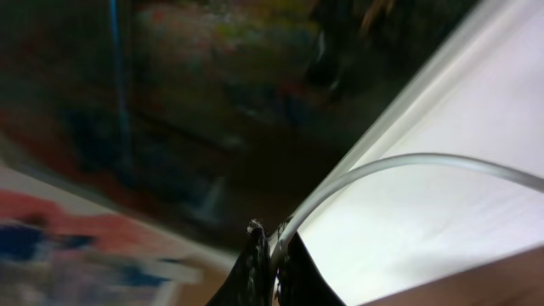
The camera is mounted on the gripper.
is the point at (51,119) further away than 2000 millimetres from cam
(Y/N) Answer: N
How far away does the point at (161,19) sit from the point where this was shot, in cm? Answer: 141.6 centimetres
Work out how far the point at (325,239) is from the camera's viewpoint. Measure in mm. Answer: 678 millimetres
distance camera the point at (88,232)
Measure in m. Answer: 0.987 metres
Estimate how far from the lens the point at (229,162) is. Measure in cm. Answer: 127.1 centimetres
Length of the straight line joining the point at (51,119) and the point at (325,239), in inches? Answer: 49.8 inches
